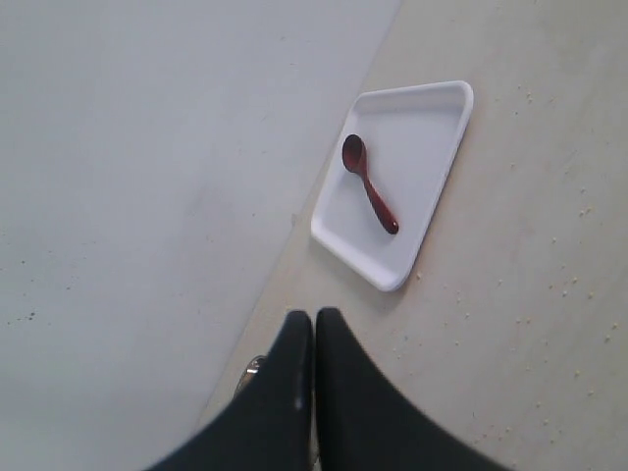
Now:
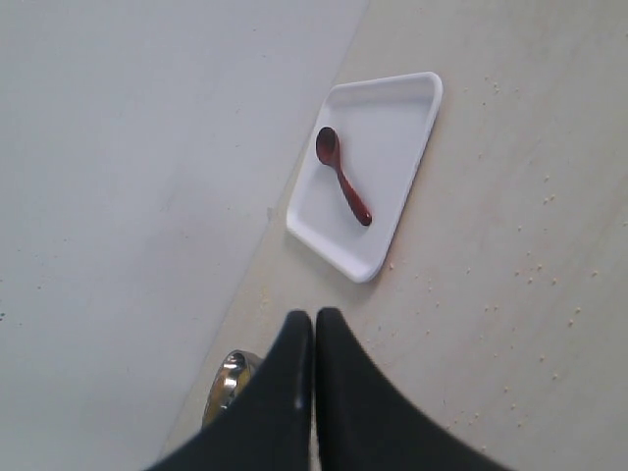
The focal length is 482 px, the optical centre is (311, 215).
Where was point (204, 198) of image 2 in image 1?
[230, 204]
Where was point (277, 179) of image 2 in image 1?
[302, 185]
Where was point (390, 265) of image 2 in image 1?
[417, 274]
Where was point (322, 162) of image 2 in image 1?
[348, 169]
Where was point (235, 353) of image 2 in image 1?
[258, 359]
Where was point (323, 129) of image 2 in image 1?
[349, 136]
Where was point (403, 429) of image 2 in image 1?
on the gripper
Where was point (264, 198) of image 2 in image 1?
[289, 205]
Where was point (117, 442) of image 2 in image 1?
[138, 443]
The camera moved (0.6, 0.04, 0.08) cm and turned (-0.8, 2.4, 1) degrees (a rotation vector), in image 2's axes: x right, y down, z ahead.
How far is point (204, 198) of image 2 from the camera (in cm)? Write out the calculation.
Match in image 1: (230, 204)
Lens distortion: small
Without the rotation = (230, 204) rotated by (0.8, -2.4, -1) degrees = (209, 199)
Disparity in x = 209 - 204 = 5 px, too small to triangulate
Depth ≈ 69.3 cm
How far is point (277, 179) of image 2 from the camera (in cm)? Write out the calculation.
Match in image 1: (302, 185)
Lens distortion: small
Without the rotation = (302, 185) rotated by (0.8, -2.4, -1) degrees = (281, 179)
Disparity in x = 281 - 277 = 4 px, too small to triangulate
Depth ≈ 70.7 cm
